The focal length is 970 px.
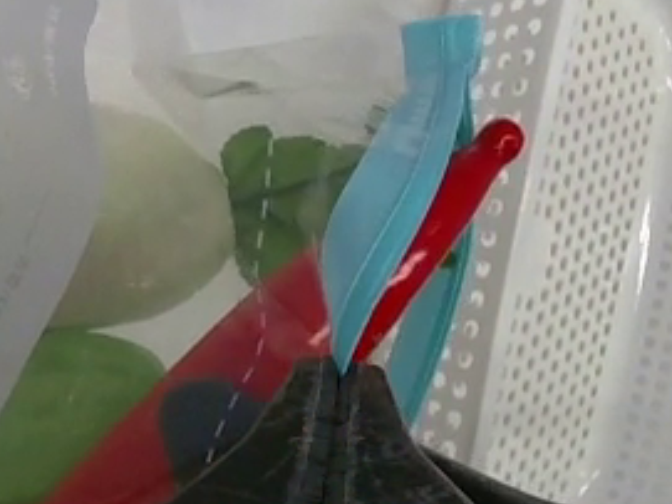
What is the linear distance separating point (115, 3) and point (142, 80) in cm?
2.6

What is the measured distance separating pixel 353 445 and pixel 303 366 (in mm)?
37

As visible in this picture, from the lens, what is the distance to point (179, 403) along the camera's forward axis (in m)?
0.168

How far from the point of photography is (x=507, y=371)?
0.479m

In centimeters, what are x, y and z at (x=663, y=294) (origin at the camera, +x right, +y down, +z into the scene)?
(18.4, 2.4, 53.7)

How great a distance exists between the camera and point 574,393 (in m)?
0.519

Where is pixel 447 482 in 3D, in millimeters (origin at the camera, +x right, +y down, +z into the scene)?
(11, 23, 95)

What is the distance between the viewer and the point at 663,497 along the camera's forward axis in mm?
518

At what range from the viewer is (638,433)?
0.532 meters

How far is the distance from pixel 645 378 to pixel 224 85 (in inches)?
12.20

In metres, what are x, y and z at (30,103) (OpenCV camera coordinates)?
(-0.093, -0.045, 0.302)

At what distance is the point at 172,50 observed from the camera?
1.112 ft

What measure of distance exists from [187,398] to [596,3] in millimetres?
385

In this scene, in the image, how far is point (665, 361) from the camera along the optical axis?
53.0 centimetres

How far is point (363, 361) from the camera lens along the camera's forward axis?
143 mm

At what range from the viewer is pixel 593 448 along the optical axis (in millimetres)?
537
